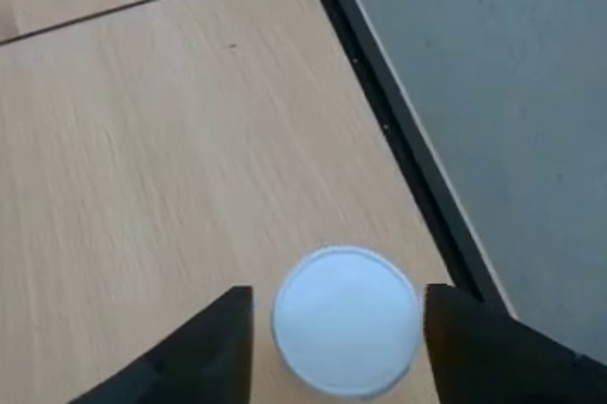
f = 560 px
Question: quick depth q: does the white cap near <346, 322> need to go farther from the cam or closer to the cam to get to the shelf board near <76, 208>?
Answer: farther

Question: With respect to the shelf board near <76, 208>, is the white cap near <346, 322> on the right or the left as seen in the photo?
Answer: right

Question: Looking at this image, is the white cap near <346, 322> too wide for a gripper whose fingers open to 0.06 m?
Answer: no

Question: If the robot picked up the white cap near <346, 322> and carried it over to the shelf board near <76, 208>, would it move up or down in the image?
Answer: up

